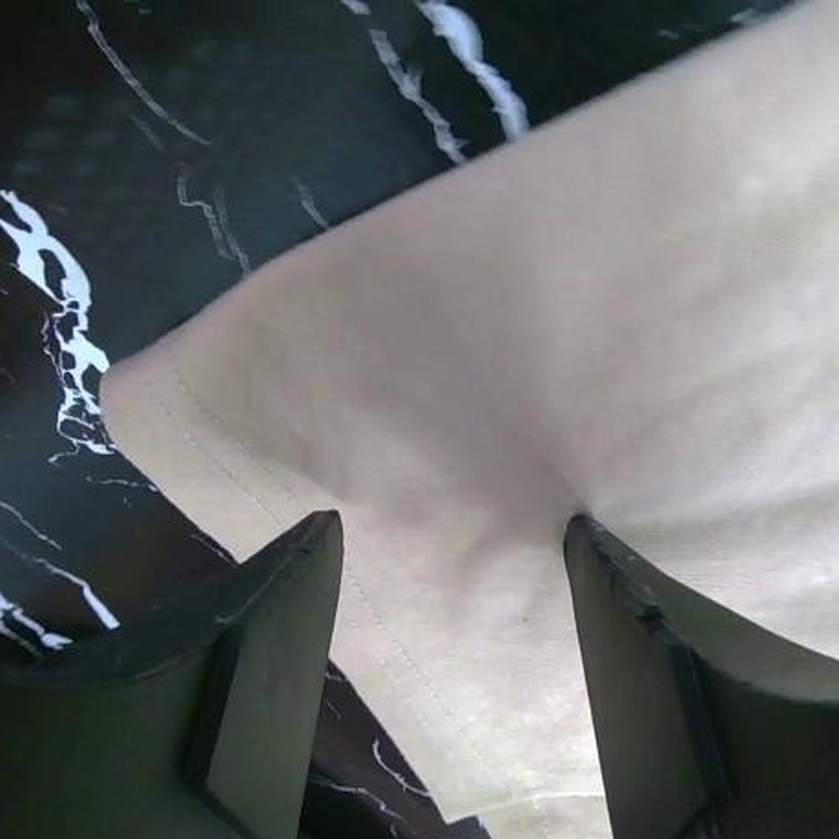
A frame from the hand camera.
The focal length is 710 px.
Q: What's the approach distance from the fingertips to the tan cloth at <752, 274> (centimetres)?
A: Approx. 1.1 cm
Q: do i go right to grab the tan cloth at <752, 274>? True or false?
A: True
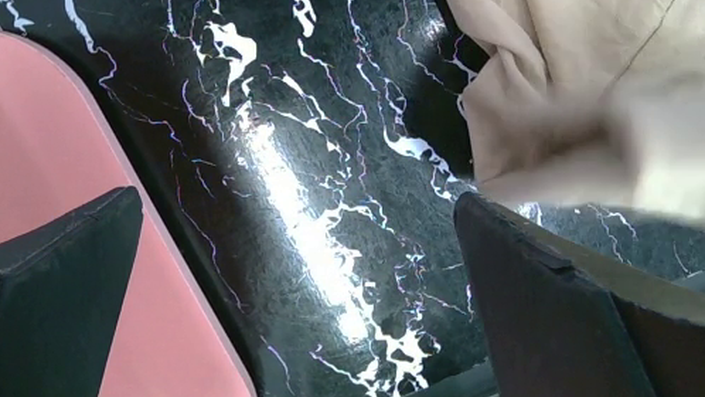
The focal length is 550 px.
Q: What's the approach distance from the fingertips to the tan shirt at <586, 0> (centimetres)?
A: Approx. 19.6 cm
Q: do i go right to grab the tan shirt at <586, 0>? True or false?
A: True
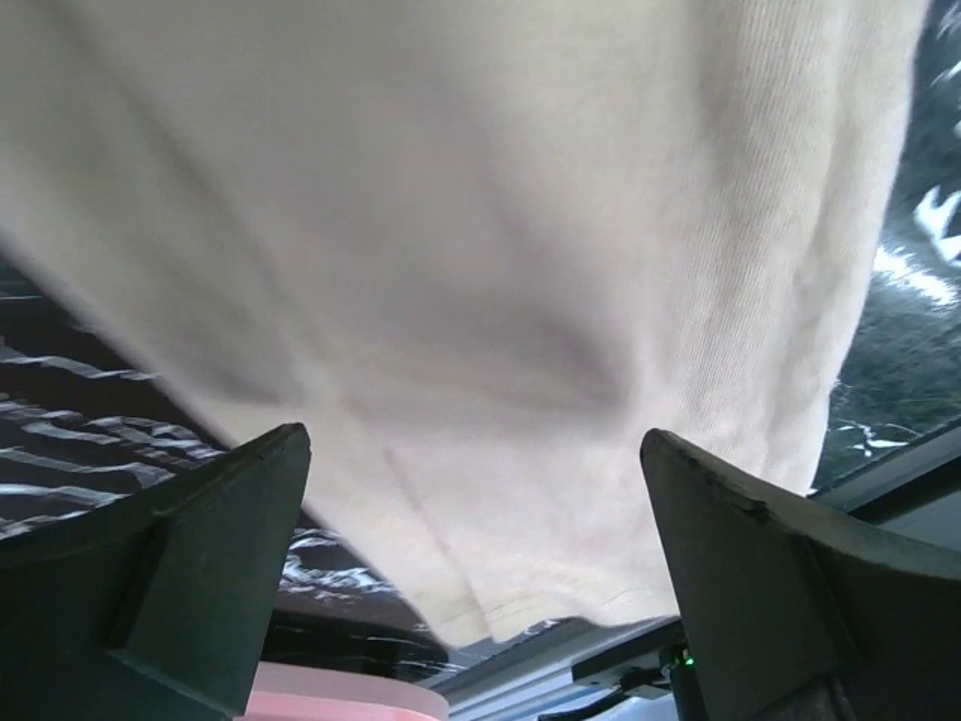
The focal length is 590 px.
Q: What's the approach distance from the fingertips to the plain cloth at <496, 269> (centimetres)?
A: Approx. 1.5 cm
